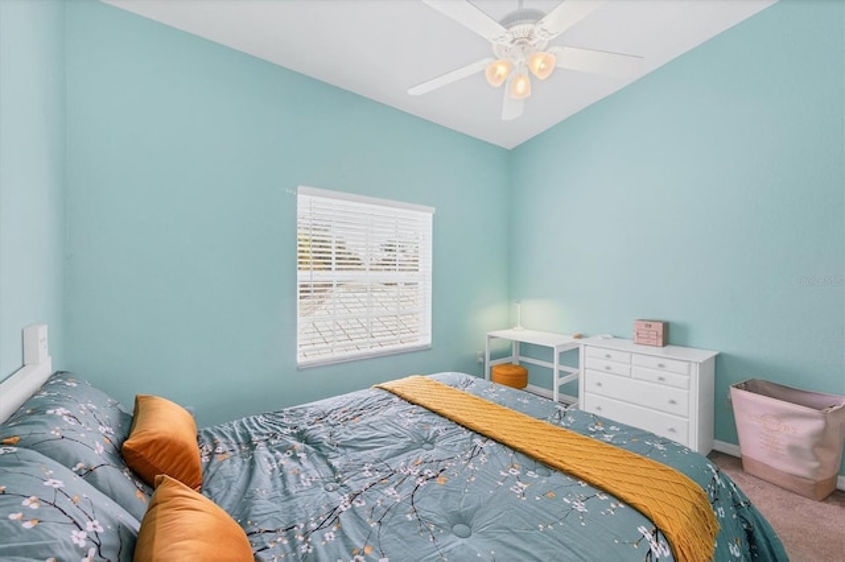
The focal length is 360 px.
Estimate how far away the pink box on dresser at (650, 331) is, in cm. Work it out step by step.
Opposite edges: (633, 332), (668, 332)
Real size ≈ 28.0 cm
Size in pixels = 668 - 633 = 35 px
Distance from the camera = focal length × real size / size in pixels = 360 × 28.0 / 35 = 288.0 cm
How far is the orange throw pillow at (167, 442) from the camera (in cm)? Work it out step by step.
Opposite edges: (151, 394), (151, 485)
Real size ≈ 29.7 cm
Size in pixels = 485 - 394 = 91 px
Distance from the camera = focal length × real size / size in pixels = 360 × 29.7 / 91 = 117.5 cm
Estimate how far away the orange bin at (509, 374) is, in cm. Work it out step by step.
Opposite edges: (491, 371), (528, 379)
Real size ≈ 36.9 cm
Size in pixels = √((528 - 491)² + (379 - 371)²) = 38 px
Distance from the camera = focal length × real size / size in pixels = 360 × 36.9 / 38 = 349.6 cm
